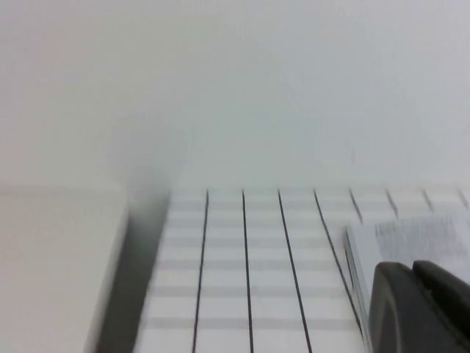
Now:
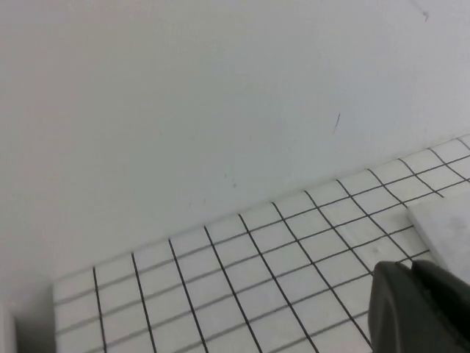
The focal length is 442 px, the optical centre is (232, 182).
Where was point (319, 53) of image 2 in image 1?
[464, 62]
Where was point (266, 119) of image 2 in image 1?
[400, 116]
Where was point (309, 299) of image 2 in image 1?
hidden
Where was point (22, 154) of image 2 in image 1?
[193, 84]
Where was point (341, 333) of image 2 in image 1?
hidden
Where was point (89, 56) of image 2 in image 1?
[272, 11]
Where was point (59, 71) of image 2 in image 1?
[246, 19]
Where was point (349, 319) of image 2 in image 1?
hidden
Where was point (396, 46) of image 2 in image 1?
out of view
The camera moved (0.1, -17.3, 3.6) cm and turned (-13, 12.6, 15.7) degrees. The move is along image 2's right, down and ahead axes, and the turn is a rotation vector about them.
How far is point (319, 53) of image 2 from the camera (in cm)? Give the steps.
Match in image 1: (464, 62)
Lens distortion: small
With the camera's turn undone = (464, 62) rotated by (13, -12.6, -15.7) degrees = (315, -88)
Disparity in y = -88 - 53 = -141 px
Pixels from centre = -88 - 182 = -270 px
Depth = (focal length * move down - pixels from centre * move ahead) / disparity = (442 * (-17.3) - (-270) * 3.6) / (-141) = (-7646.6 - (-972)) / (-141) = -6674.6 / (-141) = 47.3 cm
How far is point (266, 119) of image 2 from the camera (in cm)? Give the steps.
Match in image 1: (400, 116)
Lens distortion: small
With the camera's turn undone = (400, 116) rotated by (13, -12.6, -15.7) degrees = (266, -16)
Disparity in y = -16 - 119 = -135 px
Pixels from centre = -16 - 182 = -198 px
Depth = (focal length * move down - pixels from centre * move ahead) / disparity = (442 * (-17.3) - (-198) * 3.6) / (-135) = (-7646.6 - (-712.8)) / (-135) = -6933.8 / (-135) = 51.4 cm
